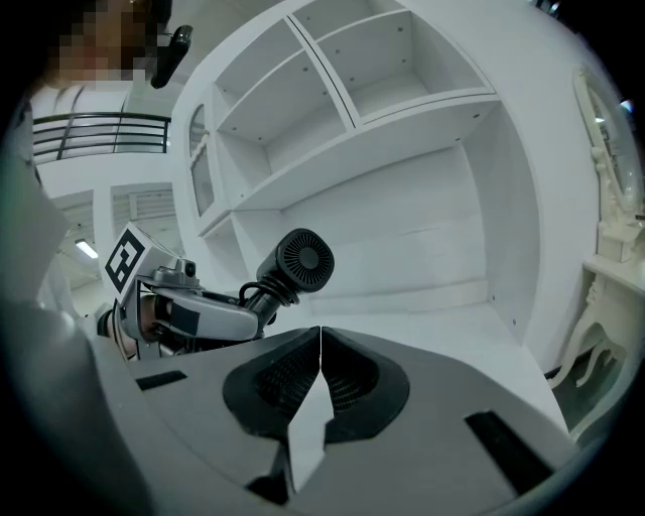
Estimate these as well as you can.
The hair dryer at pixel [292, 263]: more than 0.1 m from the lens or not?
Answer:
Yes.
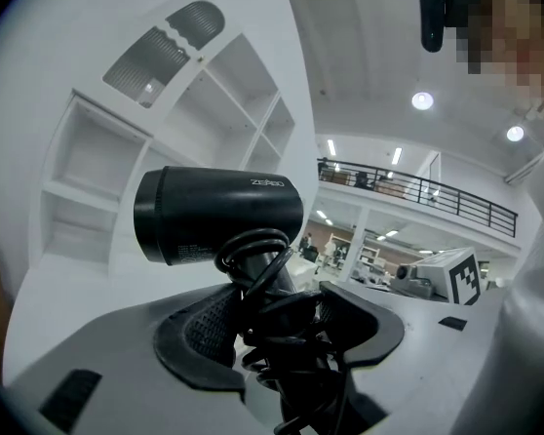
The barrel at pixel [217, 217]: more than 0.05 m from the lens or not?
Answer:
Yes.
